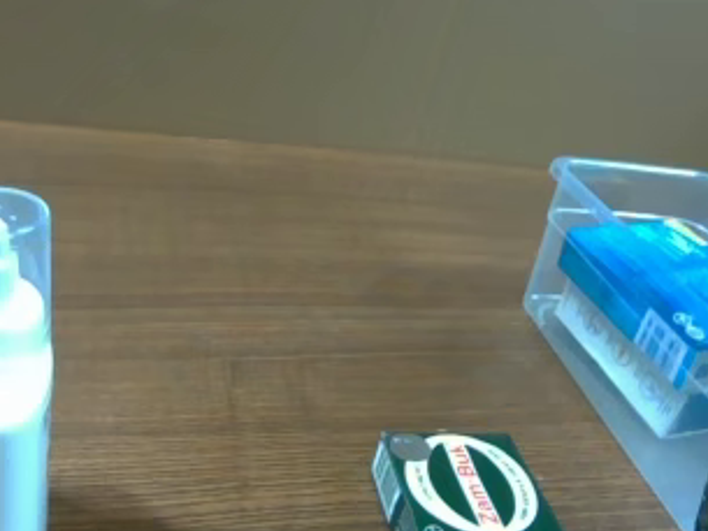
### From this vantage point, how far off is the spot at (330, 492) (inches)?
12.9 inches

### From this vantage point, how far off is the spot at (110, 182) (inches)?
20.4 inches

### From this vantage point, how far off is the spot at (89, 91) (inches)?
22.4 inches

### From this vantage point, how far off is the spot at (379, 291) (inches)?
18.7 inches

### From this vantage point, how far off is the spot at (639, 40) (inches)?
25.7 inches

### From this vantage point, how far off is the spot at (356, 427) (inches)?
14.4 inches

